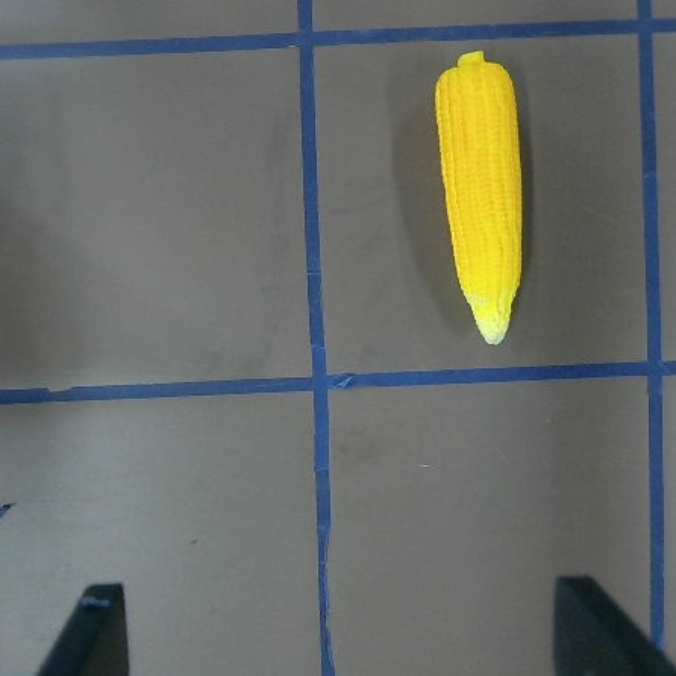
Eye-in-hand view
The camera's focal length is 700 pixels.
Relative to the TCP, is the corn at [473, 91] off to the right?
yes

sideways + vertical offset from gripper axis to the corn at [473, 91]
It's 0.105m to the right and 0.185m up.

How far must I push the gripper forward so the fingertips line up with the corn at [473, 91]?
0.303m in the pointing direction.

